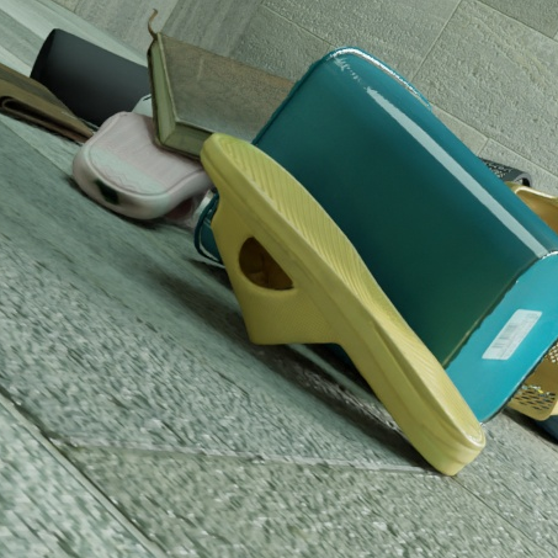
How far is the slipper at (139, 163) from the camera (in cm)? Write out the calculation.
Opposite edges: (109, 118), (199, 198)
Real size parallel to the image plane ≈ 9.8 cm
Apparent size = √((199 - 109)² + (198 - 118)²) = 120 px
Focal length ≈ 1130 px
Depth = focal length × real size / apparent size = 1130 × 9.8 / 120 = 92.3 cm
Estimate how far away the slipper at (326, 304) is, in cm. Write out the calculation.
Opposite edges: (210, 135), (456, 474)
Real size parallel to the image plane ≈ 26.0 cm
Apparent size = √((456 - 210)² + (474 - 135)²) = 419 px
Depth = focal length × real size / apparent size = 1130 × 26.0 / 419 = 70.1 cm
